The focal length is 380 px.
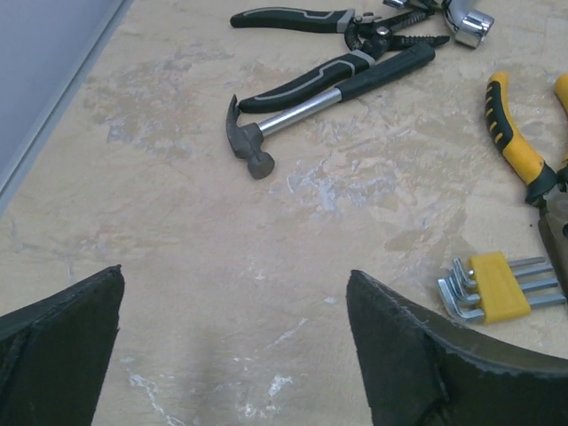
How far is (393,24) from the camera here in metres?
0.308

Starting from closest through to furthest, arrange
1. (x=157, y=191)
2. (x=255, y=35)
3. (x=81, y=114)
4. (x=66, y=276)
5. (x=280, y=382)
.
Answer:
(x=280, y=382) → (x=66, y=276) → (x=157, y=191) → (x=81, y=114) → (x=255, y=35)

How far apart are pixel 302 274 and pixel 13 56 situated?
315 millimetres

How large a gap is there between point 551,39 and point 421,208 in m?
0.182

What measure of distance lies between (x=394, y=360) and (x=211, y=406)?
123mm

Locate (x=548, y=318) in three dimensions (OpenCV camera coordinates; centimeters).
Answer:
(13.3, 5.3, 20.0)

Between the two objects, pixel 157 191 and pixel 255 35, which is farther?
pixel 255 35

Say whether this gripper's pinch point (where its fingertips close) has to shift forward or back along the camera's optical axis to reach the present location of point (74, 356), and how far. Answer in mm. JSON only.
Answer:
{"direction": "back", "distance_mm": 44}

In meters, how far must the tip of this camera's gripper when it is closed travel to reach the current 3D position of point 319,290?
0.080

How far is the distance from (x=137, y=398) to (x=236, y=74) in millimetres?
239

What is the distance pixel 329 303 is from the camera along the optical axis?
0.689 ft

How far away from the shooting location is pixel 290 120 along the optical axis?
26.8 cm

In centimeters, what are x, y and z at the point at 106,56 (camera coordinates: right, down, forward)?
(-16.1, -14.1, 33.2)

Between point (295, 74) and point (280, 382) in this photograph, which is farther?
point (295, 74)

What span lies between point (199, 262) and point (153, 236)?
37 millimetres

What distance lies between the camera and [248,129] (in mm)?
258

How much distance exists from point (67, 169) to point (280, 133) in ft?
0.519

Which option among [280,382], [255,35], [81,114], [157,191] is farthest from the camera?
[255,35]

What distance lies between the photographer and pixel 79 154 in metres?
0.276

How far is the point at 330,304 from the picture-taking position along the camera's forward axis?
21.0 cm

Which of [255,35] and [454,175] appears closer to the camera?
[454,175]

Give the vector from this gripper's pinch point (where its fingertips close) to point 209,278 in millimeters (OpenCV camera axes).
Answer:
(-25, 13, 75)

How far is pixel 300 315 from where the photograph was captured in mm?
208

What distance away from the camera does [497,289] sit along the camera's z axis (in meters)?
0.198

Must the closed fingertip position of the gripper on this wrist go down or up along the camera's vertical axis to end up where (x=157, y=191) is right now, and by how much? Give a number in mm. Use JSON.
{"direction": "up", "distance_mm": 40}

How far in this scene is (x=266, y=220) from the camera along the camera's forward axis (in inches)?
9.37

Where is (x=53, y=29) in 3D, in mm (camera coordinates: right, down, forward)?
(-223, -177, 351)
